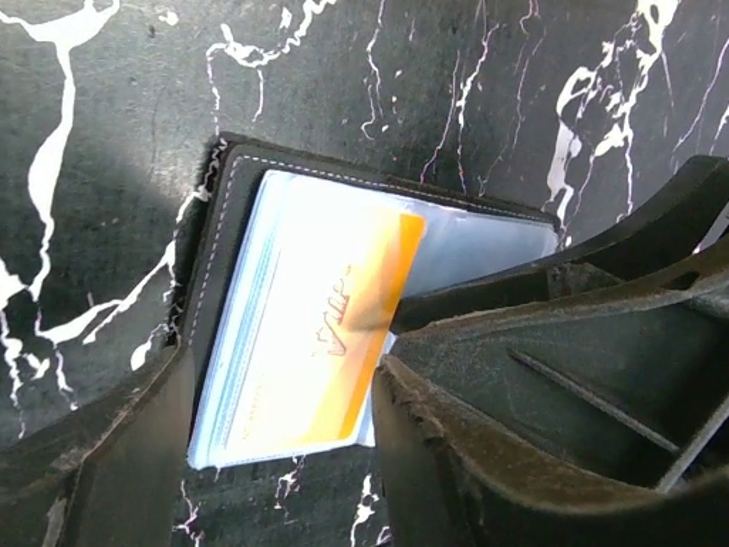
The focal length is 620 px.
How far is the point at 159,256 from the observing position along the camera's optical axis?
164mm

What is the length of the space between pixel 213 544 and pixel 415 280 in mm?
121

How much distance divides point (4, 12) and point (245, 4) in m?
0.057

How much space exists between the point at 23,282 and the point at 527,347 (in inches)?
5.38

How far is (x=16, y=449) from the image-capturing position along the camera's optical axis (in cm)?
7.9

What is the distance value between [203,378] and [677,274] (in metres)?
0.134

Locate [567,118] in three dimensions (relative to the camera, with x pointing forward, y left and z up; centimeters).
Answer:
(25.1, -7.8, 6.0)

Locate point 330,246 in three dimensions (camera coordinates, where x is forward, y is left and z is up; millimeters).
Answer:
(186, 11, 8)

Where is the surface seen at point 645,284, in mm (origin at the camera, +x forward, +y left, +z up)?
(175, -75, -3)

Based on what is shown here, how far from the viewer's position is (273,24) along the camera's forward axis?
160 millimetres

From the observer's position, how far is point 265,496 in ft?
0.740

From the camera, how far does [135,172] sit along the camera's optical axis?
0.151 metres

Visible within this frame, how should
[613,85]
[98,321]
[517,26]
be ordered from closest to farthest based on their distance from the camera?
[98,321] → [517,26] → [613,85]

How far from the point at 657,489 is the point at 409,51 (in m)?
0.143

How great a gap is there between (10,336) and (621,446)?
17.1 cm

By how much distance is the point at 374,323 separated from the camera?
0.212 m

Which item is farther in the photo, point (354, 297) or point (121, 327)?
point (354, 297)

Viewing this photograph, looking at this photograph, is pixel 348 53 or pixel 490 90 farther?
pixel 490 90

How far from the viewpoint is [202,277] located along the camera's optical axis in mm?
170

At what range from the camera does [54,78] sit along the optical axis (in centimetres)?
13.2

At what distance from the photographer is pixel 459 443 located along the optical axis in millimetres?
88

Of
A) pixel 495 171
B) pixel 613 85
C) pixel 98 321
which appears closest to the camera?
pixel 98 321

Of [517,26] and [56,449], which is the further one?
[517,26]
